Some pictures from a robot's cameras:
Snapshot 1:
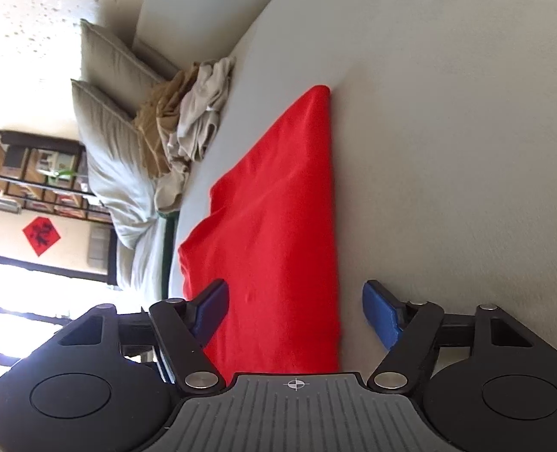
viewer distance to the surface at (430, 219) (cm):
13.9
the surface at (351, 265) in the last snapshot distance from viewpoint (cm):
18.1
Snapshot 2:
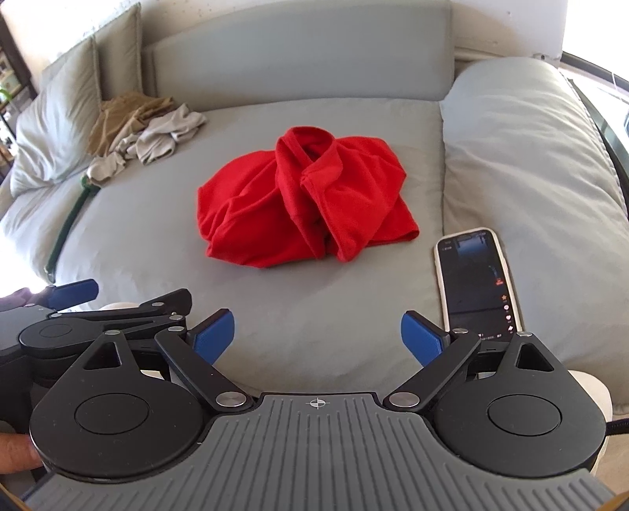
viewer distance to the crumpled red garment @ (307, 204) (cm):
31.1
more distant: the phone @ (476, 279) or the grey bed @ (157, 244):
grey bed
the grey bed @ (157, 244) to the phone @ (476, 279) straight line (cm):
47.2
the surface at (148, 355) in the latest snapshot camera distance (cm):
7.6
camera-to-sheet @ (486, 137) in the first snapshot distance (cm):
11.7
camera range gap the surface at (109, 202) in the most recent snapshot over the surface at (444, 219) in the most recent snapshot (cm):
16.2
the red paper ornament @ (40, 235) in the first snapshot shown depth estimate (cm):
255.3
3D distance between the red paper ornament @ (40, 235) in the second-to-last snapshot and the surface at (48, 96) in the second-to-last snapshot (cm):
208.8
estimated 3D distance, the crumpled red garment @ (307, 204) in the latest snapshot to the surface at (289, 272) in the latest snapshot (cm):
9.5
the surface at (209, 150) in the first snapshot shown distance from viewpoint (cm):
52.9
